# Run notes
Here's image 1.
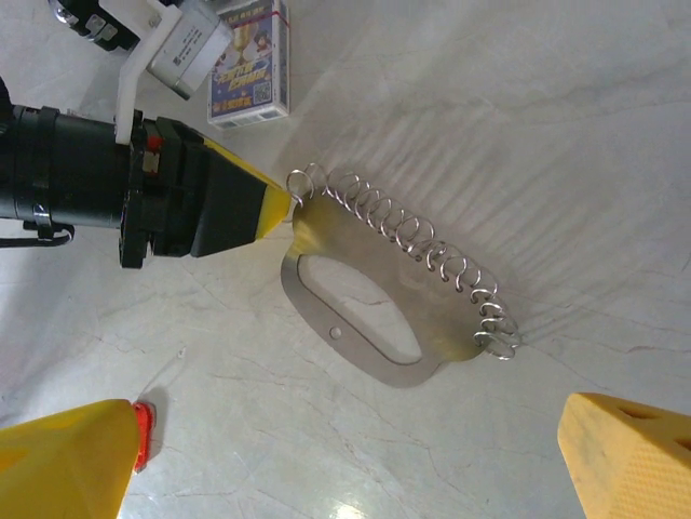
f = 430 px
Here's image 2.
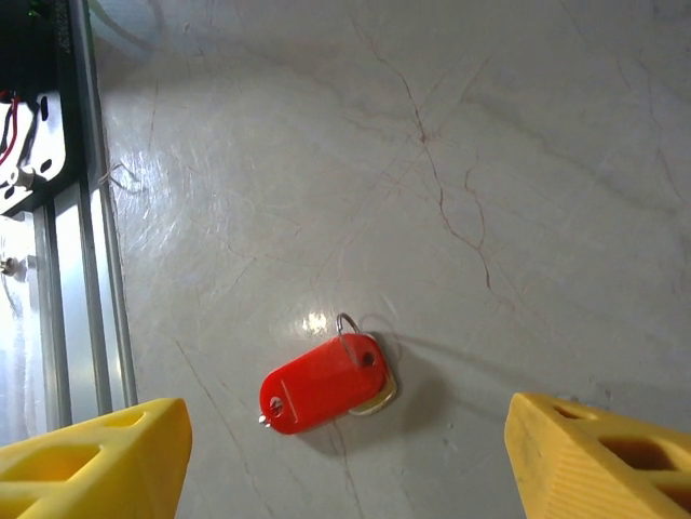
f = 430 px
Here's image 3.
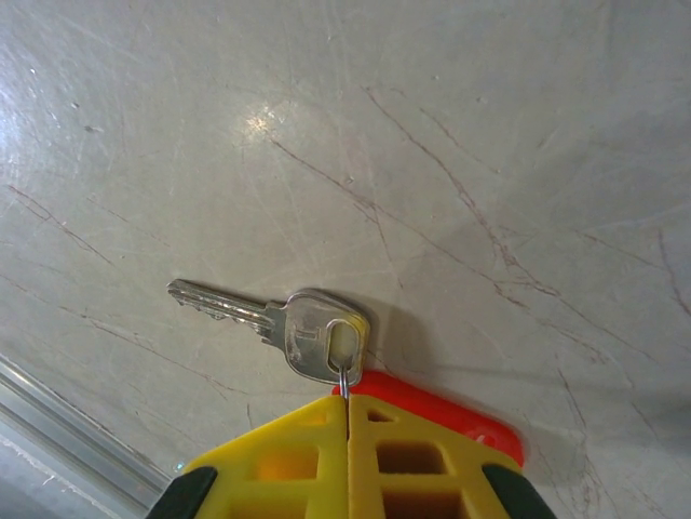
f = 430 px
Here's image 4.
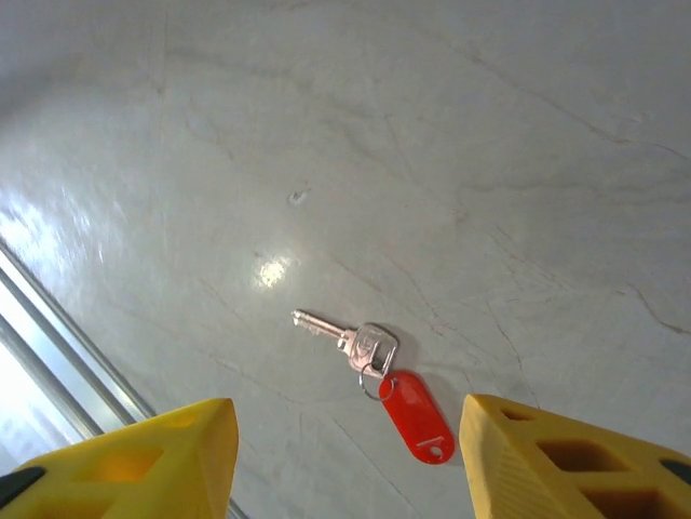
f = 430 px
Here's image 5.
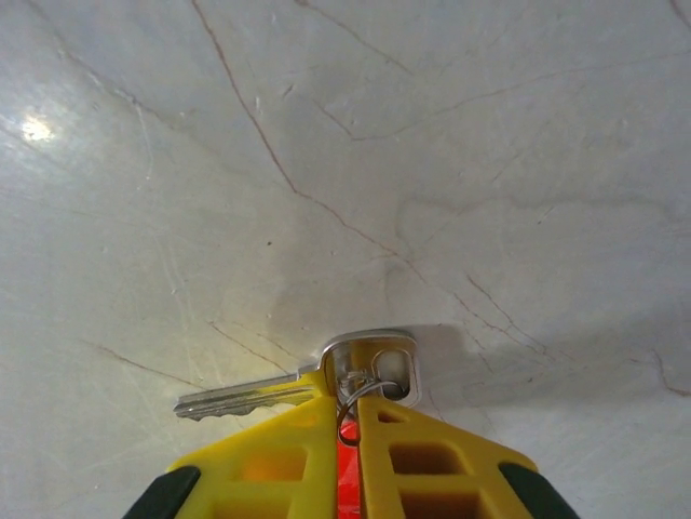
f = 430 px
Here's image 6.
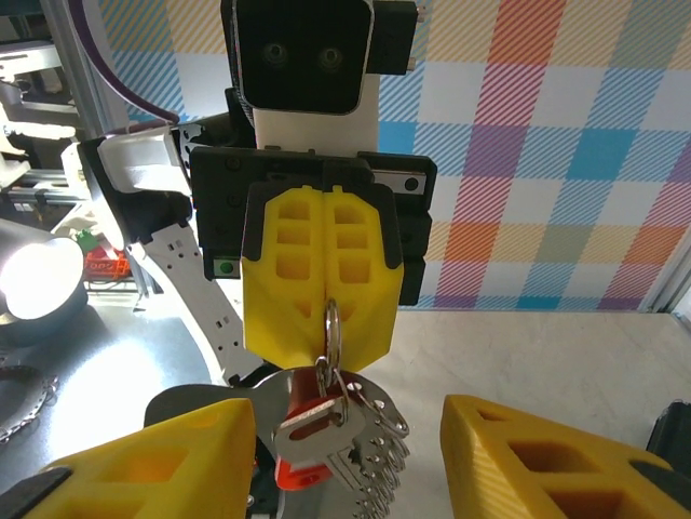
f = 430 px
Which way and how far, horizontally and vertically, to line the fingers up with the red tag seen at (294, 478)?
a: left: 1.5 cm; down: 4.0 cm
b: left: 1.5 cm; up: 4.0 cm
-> a
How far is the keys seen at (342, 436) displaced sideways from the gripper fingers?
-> left: 0.1 cm
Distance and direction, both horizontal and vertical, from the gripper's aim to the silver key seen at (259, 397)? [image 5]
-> left: 1.9 cm; up: 0.5 cm
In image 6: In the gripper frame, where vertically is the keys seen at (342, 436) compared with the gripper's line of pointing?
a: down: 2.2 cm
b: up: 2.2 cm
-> a
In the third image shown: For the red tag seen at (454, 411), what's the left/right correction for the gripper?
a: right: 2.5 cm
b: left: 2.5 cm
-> a
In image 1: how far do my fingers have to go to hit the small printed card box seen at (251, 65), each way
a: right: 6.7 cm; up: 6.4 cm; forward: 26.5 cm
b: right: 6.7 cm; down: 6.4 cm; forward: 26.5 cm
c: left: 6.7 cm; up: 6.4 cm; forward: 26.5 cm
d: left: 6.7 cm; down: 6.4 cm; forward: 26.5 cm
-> c
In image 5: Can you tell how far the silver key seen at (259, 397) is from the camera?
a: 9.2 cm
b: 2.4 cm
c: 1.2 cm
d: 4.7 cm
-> a
